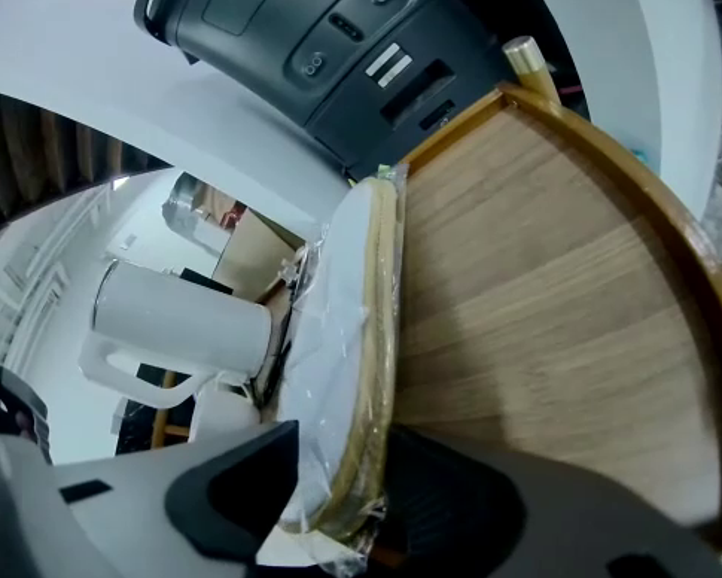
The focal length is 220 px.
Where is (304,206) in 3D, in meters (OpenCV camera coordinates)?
(-0.164, -0.247, 0.645)

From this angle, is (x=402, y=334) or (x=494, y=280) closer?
(x=494, y=280)

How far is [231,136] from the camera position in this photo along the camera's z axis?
550 mm

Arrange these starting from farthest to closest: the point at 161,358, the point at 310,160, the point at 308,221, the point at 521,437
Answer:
the point at 310,160 > the point at 308,221 > the point at 161,358 > the point at 521,437

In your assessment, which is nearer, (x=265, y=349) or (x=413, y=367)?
(x=413, y=367)

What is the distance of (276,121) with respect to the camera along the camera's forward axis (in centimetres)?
75.3

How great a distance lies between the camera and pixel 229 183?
53.9 cm

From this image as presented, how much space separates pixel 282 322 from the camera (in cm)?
27.6

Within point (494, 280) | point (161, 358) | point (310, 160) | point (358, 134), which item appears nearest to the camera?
point (494, 280)

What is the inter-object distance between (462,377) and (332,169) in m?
0.959

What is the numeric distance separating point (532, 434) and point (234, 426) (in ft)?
0.964

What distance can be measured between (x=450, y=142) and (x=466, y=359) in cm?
17.9

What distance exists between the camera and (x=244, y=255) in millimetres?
733

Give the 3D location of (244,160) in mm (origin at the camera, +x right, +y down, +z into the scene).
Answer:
(-315, -368, 549)

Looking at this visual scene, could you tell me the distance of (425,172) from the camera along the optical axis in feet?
0.629

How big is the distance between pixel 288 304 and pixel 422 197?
225 millimetres

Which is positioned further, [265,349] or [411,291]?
[265,349]

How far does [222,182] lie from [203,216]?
2.579 feet

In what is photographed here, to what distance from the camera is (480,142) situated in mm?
154

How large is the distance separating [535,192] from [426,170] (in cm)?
10.4

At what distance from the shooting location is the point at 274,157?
65.0 centimetres

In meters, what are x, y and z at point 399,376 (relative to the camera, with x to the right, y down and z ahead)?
(0.024, 0.053, 0.132)

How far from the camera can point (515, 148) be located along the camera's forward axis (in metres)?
0.127
